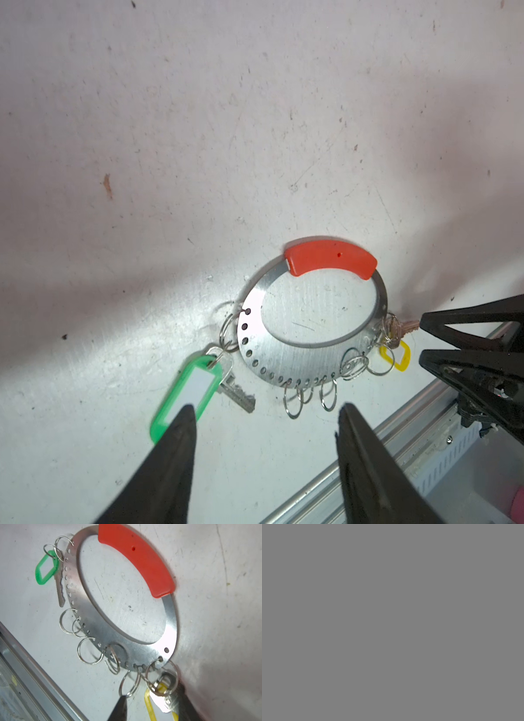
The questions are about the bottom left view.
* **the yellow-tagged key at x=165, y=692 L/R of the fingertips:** right
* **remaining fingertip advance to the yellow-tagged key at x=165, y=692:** 2 centimetres
